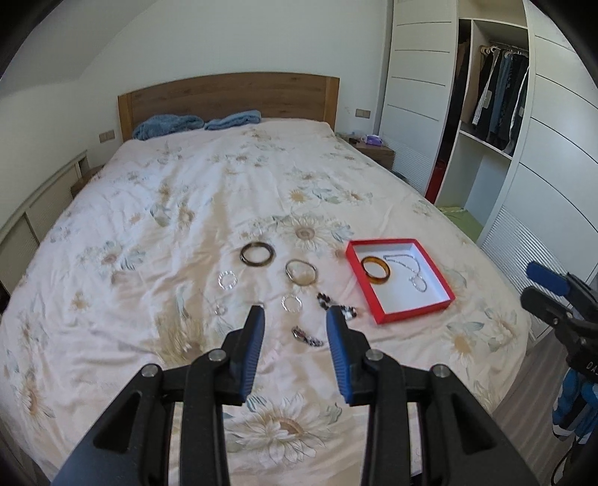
### What's the additional depth of the wooden headboard @ (228, 97) compared with pixel (257, 348), in cm?
135.0 centimetres

### Measure the straight-line distance from the floral bedspread @ (187, 209) to the wooden headboard @ (228, 97). In cm, please.
135.5 centimetres

### Next: the red tray @ (378, 313) or the floral bedspread @ (187, 209), which is closer to the camera?
the red tray

### In this picture, how far from the camera is pixel (371, 355), in cm?
7.5 centimetres

### what is distance of pixel (246, 420) to the camera
In cm, please.
24.8 centimetres

### Give me the range from the camera to pixel (326, 220). In cm, please.
63.6 centimetres

